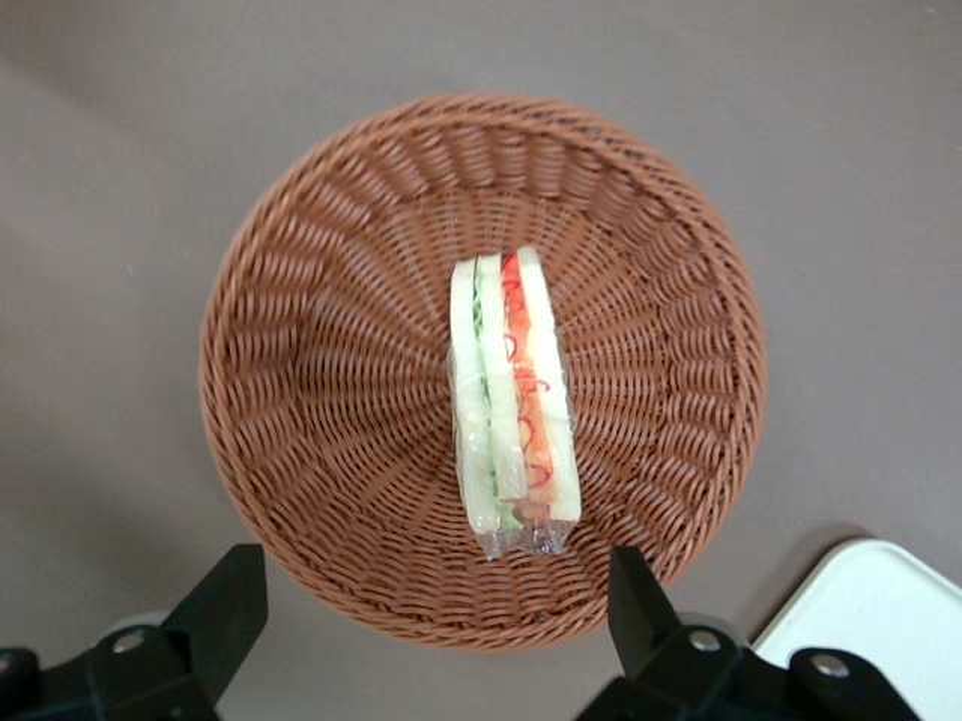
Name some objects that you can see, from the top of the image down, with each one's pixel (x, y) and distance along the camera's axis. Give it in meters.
1. brown wicker basket: [325, 391], 0.345 m
2. wrapped sandwich: [517, 472], 0.235 m
3. white plastic tray: [874, 600], 0.371 m

